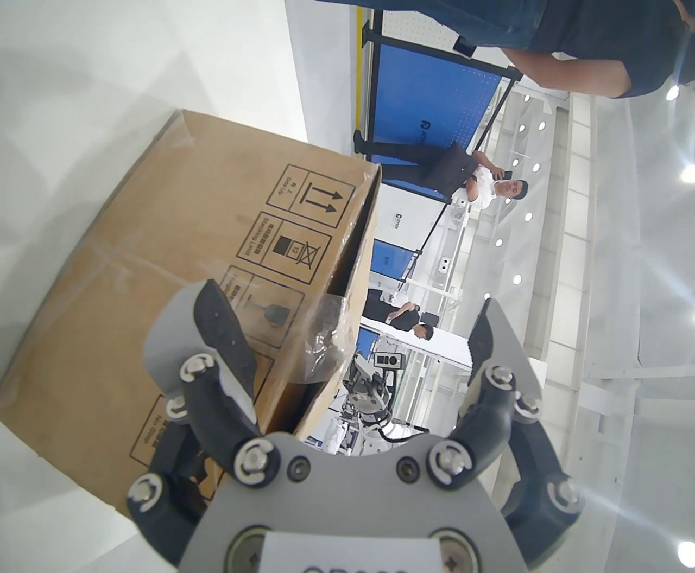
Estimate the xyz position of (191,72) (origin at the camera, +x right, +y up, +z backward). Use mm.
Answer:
(-122, 163, -186)

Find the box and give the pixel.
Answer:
(179,254)

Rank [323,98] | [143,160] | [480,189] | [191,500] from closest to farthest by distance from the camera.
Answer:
[191,500] < [143,160] < [323,98] < [480,189]

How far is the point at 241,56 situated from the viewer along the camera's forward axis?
0.221 m

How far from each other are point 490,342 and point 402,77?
255.2cm

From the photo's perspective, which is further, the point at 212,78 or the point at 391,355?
the point at 391,355

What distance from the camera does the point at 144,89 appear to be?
0.522 ft

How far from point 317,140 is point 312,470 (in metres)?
2.053

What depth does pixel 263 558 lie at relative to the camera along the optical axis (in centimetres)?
4.4

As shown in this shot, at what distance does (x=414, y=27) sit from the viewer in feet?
5.474

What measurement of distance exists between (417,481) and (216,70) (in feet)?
0.976

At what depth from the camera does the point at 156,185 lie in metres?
0.162

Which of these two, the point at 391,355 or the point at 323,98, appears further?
the point at 323,98

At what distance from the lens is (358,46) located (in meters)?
1.798

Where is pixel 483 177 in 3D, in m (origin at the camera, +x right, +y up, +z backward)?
(1.145, 0.960, -2.237)

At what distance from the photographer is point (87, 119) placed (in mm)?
136

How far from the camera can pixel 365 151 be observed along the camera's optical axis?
2.475 m

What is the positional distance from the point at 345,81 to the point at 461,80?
2.855ft
